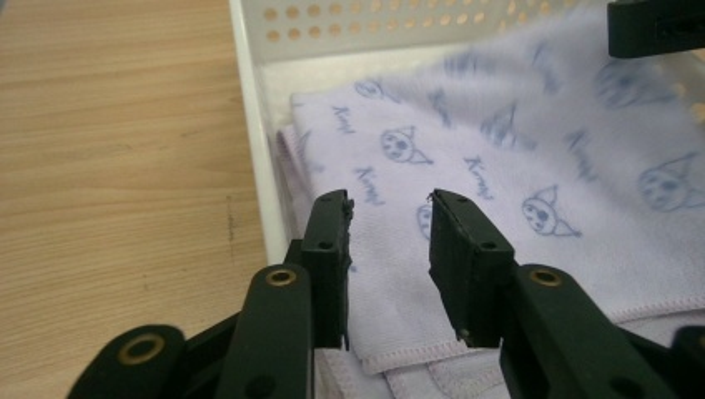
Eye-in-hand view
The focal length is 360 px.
- i need the depth for the spot at pixel (371, 215)
Measure in cm.
- 16.5 centimeters
- What's the depth of the cloth at (514, 150) in this frame in cm?
- 20.2 centimeters
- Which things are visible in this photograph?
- A folded, pale cloth with blue printed faces, a white perforated basket, a wood-grain surface and black gripper parts are visible.
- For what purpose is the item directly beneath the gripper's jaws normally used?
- It is normally used for wiping or drying things.
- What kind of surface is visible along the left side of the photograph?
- A light brown surface with a wood-grain pattern is visible there.
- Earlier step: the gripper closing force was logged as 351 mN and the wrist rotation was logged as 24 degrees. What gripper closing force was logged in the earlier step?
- The logged gripper closing force was 351 mN.
